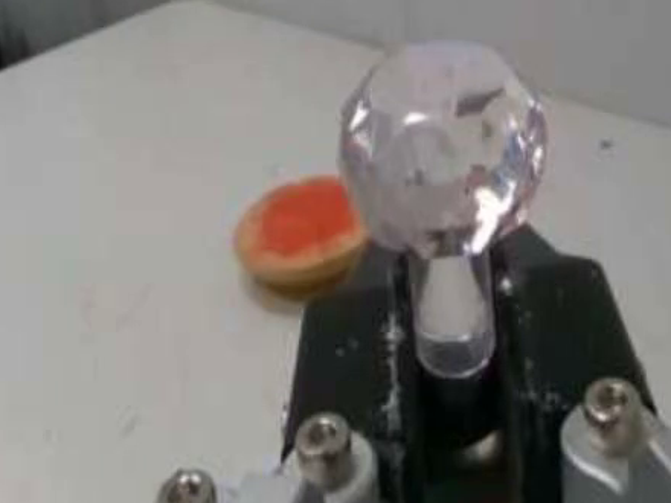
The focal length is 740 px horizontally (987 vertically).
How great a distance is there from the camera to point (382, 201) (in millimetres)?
104

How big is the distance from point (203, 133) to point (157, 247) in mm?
114

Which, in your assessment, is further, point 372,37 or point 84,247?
point 372,37

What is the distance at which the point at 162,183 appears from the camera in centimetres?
46.5

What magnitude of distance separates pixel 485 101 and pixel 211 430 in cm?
23.0

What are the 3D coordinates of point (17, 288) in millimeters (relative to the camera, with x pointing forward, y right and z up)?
(409, -165, -13)

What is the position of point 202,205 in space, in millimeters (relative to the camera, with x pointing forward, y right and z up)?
(438, -76, 21)

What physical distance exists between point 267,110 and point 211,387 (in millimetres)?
228

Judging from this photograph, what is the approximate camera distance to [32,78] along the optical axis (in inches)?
25.49

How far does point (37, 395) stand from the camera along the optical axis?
0.346m

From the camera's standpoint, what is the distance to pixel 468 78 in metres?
0.105

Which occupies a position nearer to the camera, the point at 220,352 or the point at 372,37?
the point at 220,352

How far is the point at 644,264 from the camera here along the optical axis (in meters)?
0.326

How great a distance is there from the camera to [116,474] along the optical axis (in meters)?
0.303

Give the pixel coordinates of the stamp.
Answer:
[446, 188]

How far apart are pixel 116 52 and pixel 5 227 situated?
0.777 feet

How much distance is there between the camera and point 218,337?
13.77 inches

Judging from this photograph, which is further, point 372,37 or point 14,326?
point 372,37
